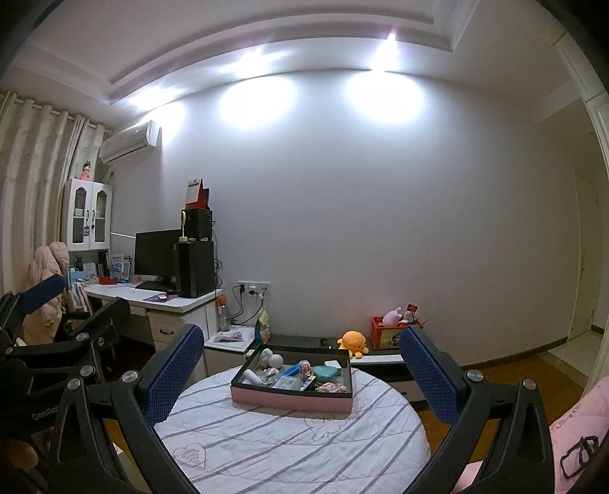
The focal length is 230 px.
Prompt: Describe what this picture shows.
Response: A black two-fingered gripper with blue pads faces a box of assorted items on a striped white cover, in a room with a desk, a monitor and soft toys.

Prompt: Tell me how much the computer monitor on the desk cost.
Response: The photo can't show that.

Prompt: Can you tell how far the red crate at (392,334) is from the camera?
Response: It's roughly 4.5 ft from the lens.

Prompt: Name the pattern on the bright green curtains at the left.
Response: The curtains are pale beige, not green.

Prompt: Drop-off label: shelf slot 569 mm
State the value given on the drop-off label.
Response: 569 mm

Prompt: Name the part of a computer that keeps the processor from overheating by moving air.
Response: The cooling fan.

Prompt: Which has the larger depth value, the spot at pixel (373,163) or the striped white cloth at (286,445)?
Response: The spot at pixel (373,163) is farther.

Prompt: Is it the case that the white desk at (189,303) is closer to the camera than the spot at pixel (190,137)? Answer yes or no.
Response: yes

